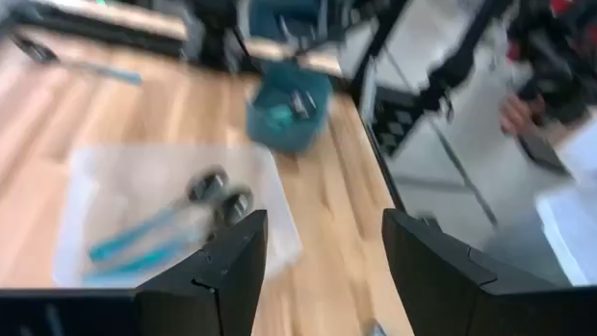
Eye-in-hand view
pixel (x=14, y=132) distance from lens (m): 0.441
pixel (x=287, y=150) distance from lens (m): 0.586
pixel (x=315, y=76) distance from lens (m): 0.673
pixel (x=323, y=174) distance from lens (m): 0.587
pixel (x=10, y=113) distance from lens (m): 0.460
